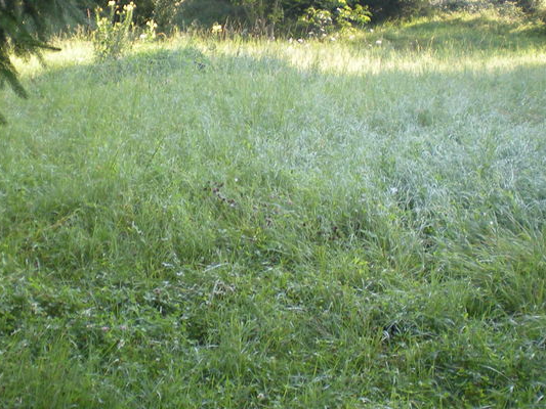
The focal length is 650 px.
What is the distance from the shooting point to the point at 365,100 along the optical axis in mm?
7228

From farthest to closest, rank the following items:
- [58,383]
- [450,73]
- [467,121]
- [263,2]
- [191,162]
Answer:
[263,2]
[450,73]
[467,121]
[191,162]
[58,383]

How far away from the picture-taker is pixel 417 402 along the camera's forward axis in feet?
9.35

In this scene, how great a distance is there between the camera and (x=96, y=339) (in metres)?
3.22

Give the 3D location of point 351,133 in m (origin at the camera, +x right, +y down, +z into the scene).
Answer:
(0.75, -0.68, 6.15)

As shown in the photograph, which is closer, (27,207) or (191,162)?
(27,207)

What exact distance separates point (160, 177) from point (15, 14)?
7.55ft

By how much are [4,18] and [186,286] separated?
67.2 inches

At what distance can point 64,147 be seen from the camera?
218 inches

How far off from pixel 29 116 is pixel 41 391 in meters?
4.28

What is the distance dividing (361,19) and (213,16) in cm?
386

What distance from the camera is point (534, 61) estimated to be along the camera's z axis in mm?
10807

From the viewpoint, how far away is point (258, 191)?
15.5 feet

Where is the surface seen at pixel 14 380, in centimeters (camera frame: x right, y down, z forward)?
(-111, 76, 283)

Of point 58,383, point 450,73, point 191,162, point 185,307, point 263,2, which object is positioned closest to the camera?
point 58,383

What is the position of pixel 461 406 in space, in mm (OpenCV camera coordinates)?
(833, 893, 2829)

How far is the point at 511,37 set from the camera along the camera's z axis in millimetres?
15041

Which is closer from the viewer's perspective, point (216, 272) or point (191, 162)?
point (216, 272)

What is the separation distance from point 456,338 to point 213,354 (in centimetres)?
121

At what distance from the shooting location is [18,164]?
509cm

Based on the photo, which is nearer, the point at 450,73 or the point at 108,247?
the point at 108,247

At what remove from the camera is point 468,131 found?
20.0 feet

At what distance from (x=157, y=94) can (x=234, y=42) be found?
14.1ft
